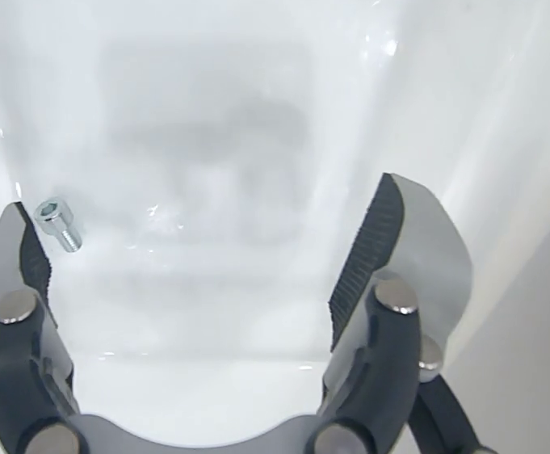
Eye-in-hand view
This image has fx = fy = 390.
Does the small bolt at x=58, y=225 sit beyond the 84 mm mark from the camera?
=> Yes
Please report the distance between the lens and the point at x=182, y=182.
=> 144 mm
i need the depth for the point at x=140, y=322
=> 186 mm
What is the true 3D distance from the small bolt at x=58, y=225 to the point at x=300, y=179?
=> 94 mm
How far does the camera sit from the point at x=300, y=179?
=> 153 mm
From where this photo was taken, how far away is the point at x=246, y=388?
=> 229 mm
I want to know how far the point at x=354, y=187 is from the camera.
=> 159 mm
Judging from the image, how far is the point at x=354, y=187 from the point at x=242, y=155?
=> 47 mm
